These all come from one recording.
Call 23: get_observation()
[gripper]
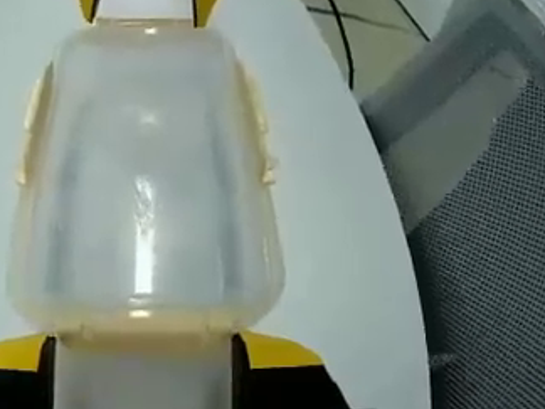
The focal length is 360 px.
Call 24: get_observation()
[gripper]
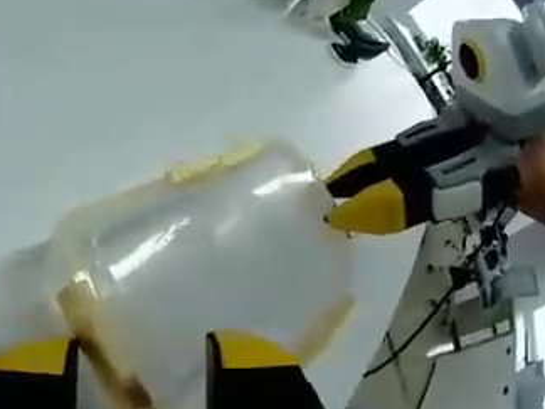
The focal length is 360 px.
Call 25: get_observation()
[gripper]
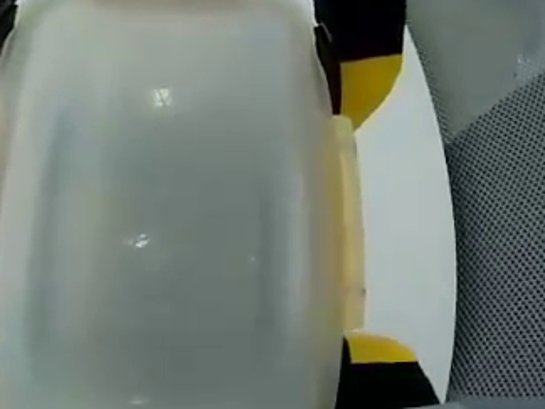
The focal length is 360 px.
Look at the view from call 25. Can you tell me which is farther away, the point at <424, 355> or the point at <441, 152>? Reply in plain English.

I think the point at <441, 152>.

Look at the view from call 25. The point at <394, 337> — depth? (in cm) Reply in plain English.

About 17.4 cm from the camera.

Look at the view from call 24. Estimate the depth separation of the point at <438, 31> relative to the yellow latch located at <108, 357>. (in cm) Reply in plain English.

It's 444.3 cm farther away.

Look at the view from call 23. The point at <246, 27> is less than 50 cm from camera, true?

Yes.

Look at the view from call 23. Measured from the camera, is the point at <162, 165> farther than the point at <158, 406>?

Yes.

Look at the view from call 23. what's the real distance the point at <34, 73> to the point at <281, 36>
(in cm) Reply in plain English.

About 24.6 cm, straight-line.

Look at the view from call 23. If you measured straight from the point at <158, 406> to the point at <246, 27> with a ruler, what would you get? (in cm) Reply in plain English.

I get 33.7 cm.

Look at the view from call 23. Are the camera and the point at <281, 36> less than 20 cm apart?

No.

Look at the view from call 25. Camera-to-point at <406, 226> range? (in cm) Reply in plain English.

19.0 cm.

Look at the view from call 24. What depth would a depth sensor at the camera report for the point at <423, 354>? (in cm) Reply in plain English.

Looks like 253.9 cm.

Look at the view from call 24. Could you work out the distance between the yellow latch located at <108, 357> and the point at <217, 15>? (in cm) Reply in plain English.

About 40.6 cm, straight-line.

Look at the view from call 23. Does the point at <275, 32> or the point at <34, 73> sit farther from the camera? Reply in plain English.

The point at <275, 32> is the farther one.

